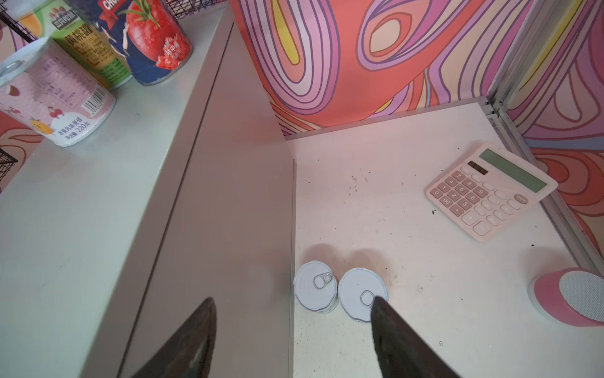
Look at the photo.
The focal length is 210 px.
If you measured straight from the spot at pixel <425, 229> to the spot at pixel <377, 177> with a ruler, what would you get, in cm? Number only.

13.9

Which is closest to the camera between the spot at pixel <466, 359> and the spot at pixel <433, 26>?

spot at pixel <466, 359>

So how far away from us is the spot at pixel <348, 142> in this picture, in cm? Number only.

55.7

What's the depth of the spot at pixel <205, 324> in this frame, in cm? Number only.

8.2

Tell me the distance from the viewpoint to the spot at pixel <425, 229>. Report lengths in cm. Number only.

40.3

